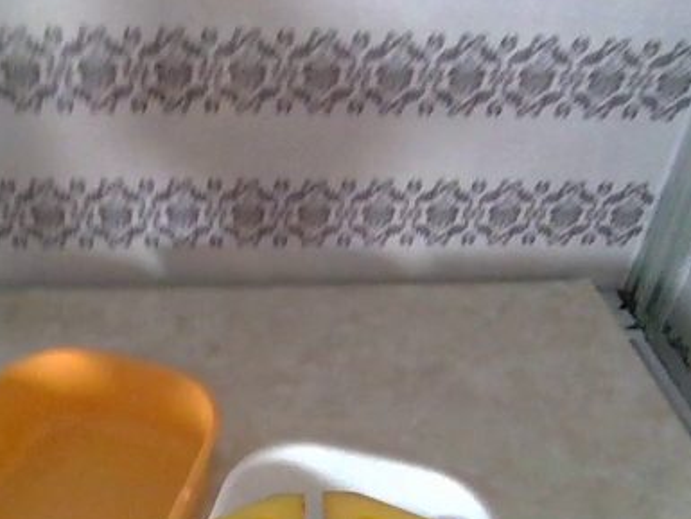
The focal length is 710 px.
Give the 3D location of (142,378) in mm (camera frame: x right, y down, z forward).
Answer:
(-142, 83, 484)

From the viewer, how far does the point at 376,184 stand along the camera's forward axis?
2.096 ft

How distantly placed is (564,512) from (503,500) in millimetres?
42

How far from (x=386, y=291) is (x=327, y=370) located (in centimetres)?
12.2

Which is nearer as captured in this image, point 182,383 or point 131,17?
point 182,383

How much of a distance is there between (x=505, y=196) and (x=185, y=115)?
0.30 m

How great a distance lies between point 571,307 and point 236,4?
0.41 metres

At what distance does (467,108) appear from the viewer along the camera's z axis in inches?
23.86

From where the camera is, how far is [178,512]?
0.40 m

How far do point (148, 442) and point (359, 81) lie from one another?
0.33 meters

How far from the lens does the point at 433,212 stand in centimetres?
66.4

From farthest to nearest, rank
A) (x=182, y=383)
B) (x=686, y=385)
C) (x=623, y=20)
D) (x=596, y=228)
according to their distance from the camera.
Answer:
(x=596, y=228)
(x=686, y=385)
(x=623, y=20)
(x=182, y=383)

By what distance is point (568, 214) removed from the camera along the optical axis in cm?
68.1

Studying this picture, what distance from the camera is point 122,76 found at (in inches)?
21.79

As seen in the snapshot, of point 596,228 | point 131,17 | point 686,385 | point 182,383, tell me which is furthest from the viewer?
point 596,228

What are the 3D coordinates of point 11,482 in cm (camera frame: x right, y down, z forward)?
(-22.8, 15.2, 46.6)

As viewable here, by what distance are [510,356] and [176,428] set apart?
291 mm

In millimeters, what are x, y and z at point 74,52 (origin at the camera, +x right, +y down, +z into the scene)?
(-211, -161, 537)

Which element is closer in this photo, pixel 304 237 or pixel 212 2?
pixel 212 2

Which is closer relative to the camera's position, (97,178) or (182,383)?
(182,383)

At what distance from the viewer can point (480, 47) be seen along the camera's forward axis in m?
0.58

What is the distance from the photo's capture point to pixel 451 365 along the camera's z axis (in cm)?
60.3

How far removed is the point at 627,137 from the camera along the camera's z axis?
63.9 centimetres
